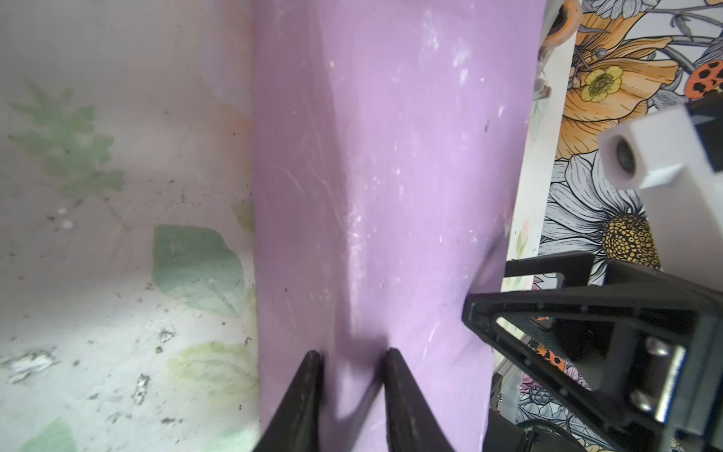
Prompt: the camera and the surface at 72,379 less than 4cm apart? Return a boolean.
Response: false

Prompt: Which sits in front relative to the camera, the surface at 573,66 or the surface at 154,101?
Response: the surface at 154,101

Prompt: Quick one: depth of the surface at 556,87?
Response: approximately 45.7cm

Prompt: How far into the scene is the surface at 84,278, counting from the camera?
Response: approximately 9.3cm

